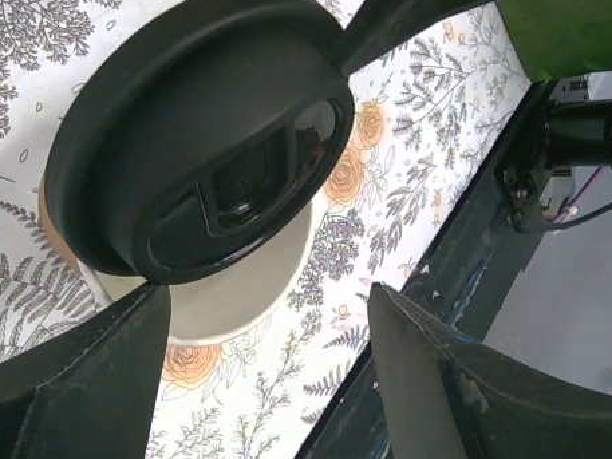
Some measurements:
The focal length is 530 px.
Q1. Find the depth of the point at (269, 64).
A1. Roughly 10.8 cm

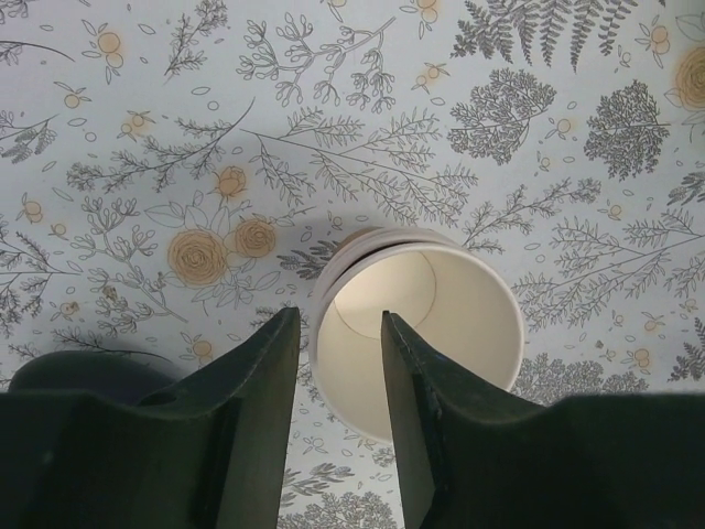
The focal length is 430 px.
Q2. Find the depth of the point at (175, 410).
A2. Roughly 6.6 cm

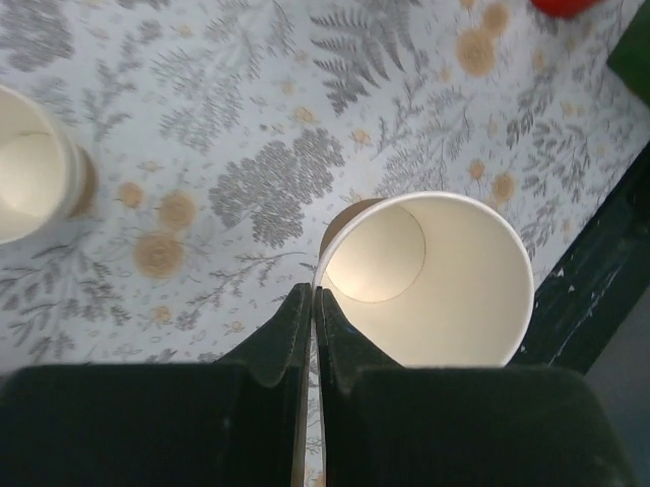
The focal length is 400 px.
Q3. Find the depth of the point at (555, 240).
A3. Roughly 45.0 cm

